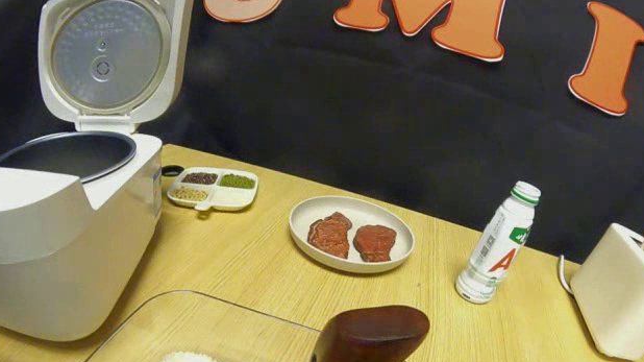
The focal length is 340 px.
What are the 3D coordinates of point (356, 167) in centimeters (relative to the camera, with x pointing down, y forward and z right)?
(-3.8, 79.3, 8.3)

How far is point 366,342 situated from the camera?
7.3 centimetres

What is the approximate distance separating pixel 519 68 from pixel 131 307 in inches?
31.97

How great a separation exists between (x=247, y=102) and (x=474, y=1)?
0.602 metres

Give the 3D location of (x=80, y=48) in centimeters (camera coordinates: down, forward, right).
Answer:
(-23.1, 34.5, -33.5)

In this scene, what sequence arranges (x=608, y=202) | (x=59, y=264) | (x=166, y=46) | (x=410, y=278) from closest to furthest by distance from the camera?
(x=59, y=264)
(x=166, y=46)
(x=410, y=278)
(x=608, y=202)

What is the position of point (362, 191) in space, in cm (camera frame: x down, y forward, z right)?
(2.8, 81.0, 9.8)

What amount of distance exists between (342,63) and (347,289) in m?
0.544

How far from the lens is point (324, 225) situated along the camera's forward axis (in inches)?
22.30

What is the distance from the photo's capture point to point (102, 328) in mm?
273

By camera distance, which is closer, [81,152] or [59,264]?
[59,264]

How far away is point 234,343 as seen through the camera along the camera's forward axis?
0.301m

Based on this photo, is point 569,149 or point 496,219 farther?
point 569,149

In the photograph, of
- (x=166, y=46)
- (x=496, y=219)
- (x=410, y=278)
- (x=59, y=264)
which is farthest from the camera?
(x=410, y=278)

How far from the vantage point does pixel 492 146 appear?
0.658m

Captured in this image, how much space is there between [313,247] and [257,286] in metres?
0.105

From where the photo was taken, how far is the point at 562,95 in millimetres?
557

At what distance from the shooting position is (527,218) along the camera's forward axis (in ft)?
1.242

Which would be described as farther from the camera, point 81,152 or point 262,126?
point 262,126

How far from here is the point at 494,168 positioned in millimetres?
672

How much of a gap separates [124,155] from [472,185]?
2.224ft

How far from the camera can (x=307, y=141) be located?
2.655 ft

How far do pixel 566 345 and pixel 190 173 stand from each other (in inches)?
31.59
